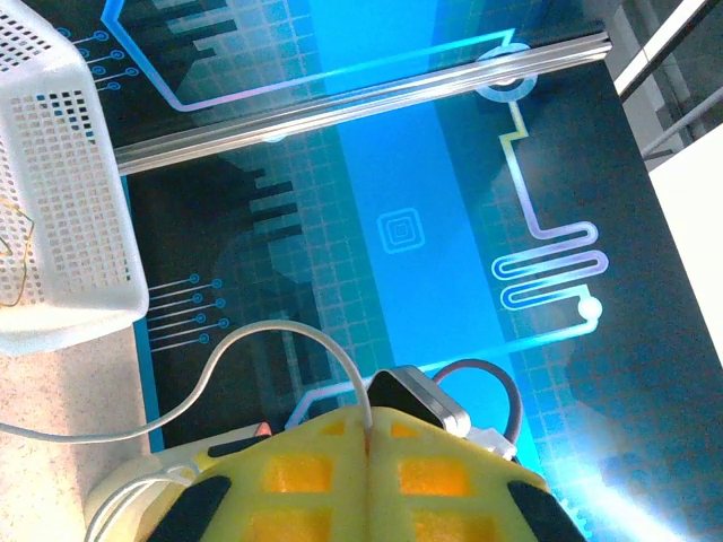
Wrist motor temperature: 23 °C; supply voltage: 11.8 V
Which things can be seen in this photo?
White plastic basket, patterned blue and black surface, metal strip, cables, yellow gripper fingers
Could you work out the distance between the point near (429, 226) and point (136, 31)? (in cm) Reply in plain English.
About 53 centimeters, straight-line.
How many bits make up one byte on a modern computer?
Eight bits
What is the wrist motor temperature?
23 °C
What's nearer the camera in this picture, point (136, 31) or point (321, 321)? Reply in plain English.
It looks like point (136, 31) is nearer.
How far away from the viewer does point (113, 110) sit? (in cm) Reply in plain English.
Estimated at 71 centimeters.
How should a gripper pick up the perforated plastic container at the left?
Gently, by its rim, keeping it level
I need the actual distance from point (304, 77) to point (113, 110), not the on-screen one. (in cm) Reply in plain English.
Roughly 32 centimeters.
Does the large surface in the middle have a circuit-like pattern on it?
Yes, it does
